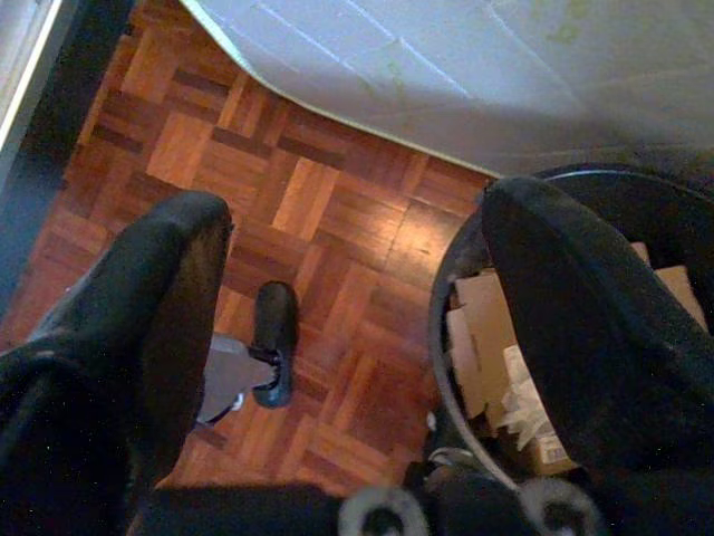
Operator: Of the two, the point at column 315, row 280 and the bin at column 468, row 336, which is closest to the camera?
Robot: The bin at column 468, row 336
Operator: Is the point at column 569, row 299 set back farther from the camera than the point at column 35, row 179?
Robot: No
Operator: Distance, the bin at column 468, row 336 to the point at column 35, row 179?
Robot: 30.8 inches
